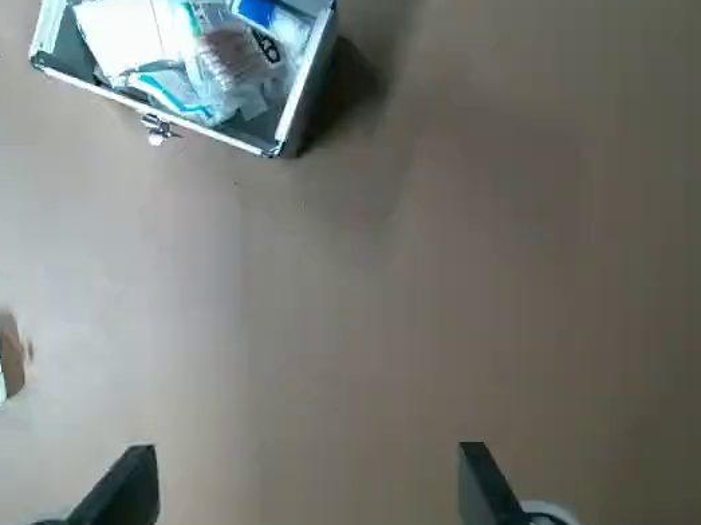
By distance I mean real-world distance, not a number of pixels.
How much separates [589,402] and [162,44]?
2.062ft

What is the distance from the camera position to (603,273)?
1.998 feet

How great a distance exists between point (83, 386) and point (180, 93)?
39.0cm

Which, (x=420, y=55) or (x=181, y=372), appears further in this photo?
(x=181, y=372)

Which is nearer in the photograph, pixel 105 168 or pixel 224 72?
pixel 224 72

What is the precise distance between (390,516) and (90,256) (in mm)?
497

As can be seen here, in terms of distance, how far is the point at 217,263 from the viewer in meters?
0.617

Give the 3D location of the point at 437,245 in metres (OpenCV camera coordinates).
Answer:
(0.101, -0.019, 0.608)

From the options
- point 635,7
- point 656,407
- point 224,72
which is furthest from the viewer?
point 656,407

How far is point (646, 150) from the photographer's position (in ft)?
1.925

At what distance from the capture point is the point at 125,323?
2.068 feet

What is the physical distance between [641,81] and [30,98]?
693 millimetres

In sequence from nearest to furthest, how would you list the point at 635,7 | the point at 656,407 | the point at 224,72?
the point at 224,72 → the point at 635,7 → the point at 656,407

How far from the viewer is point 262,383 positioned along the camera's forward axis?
2.094ft

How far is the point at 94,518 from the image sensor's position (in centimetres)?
10.5

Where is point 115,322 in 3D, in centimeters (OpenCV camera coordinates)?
(-28.9, 7.4, 63.0)

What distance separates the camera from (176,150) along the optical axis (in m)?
0.598

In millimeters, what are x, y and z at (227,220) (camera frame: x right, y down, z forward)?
(-145, -50, 609)

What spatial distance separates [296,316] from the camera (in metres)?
0.624

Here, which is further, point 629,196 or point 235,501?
point 235,501

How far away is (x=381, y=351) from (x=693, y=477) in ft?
1.380

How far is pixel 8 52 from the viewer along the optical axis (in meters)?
0.585

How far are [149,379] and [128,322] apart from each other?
77 millimetres
